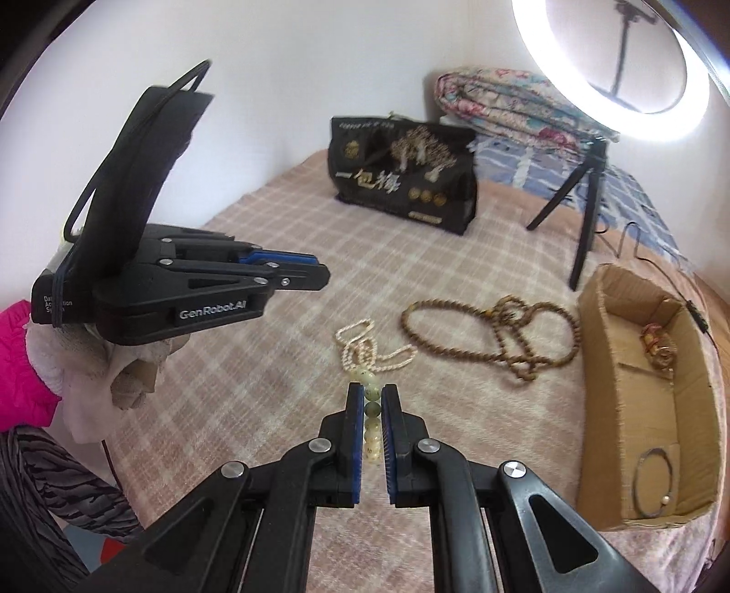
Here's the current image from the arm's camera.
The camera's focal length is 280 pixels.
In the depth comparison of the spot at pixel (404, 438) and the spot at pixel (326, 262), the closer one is the spot at pixel (404, 438).
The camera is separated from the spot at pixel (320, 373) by 24.1cm.
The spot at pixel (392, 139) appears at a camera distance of 33.7cm.
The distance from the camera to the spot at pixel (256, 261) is 15.6cm.
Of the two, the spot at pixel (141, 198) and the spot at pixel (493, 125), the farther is the spot at pixel (493, 125).
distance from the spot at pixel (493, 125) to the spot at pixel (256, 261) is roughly 112.8cm
